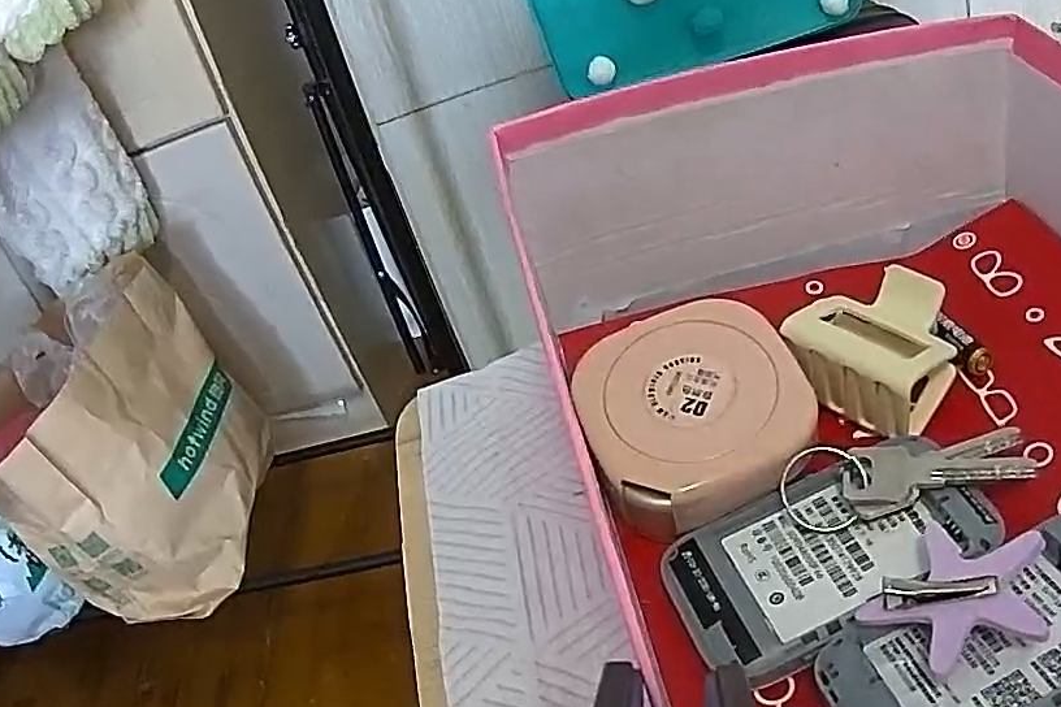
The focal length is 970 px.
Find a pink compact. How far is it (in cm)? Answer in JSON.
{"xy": [691, 402], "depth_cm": 31.4}
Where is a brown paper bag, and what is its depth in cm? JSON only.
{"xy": [134, 477], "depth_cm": 90.7}
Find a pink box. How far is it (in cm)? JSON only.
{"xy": [857, 148], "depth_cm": 35.5}
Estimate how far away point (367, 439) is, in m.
1.397
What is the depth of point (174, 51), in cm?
93.8
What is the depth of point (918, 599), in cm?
26.1
